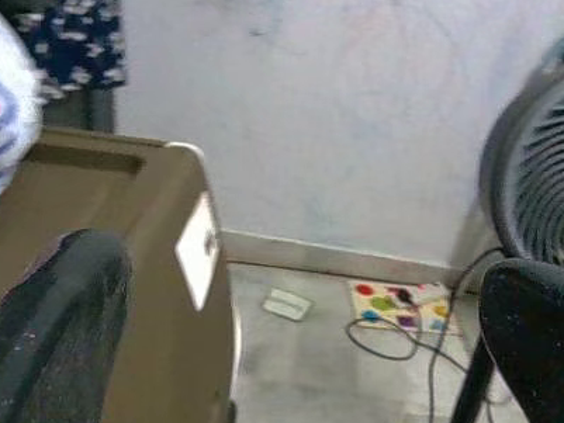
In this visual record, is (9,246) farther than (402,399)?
No

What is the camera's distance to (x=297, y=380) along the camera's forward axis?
3.789ft

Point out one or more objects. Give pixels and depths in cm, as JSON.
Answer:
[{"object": "colourful card", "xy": [401, 305], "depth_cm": 144.0}]

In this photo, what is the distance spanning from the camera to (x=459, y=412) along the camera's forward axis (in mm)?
855

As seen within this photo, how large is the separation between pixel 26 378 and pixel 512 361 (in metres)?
0.07

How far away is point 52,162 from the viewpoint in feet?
1.36

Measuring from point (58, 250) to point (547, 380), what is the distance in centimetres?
7.5

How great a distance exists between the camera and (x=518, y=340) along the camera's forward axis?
0.297ft

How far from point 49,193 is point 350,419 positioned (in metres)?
0.87

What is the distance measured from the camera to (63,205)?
1.209 feet

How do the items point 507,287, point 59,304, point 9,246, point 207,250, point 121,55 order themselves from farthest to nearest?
1. point 121,55
2. point 207,250
3. point 9,246
4. point 507,287
5. point 59,304

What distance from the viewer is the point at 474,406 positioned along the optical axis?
84.0 centimetres

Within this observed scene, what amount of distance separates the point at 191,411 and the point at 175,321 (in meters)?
0.06

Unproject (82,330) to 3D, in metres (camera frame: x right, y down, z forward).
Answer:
(-0.026, 0.016, 0.074)

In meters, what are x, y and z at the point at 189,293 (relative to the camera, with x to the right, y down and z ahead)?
(-0.059, 0.052, 0.357)

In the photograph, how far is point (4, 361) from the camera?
0.06m

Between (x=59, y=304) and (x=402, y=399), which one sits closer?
(x=59, y=304)

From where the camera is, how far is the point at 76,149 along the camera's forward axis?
417 millimetres
